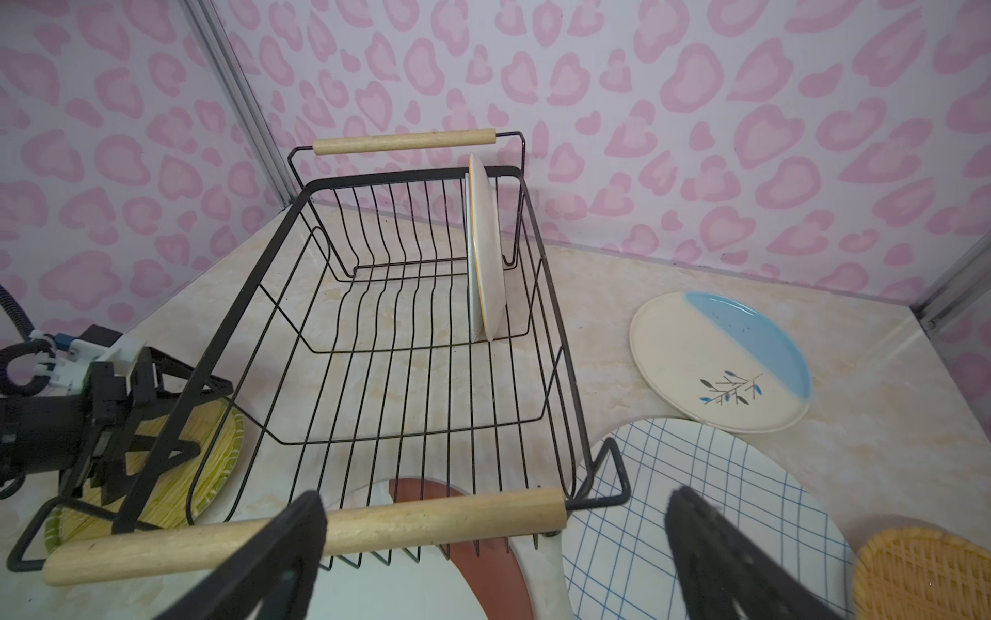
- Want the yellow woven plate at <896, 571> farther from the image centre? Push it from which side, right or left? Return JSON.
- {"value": "left"}
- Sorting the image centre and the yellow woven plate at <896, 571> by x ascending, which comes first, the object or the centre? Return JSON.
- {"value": "the centre"}
